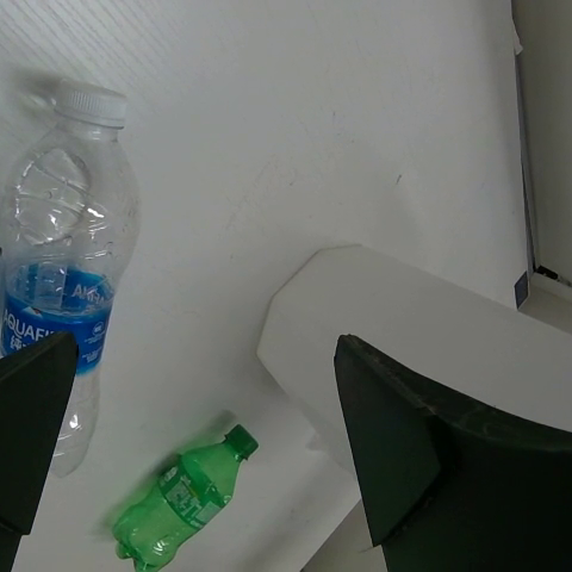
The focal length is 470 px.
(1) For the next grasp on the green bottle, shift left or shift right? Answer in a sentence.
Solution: From the hand's current position, the green bottle is to the left.
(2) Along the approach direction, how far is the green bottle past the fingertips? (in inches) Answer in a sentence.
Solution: For the fingertips to be even with the green bottle, the arm must advance 1.9 in.
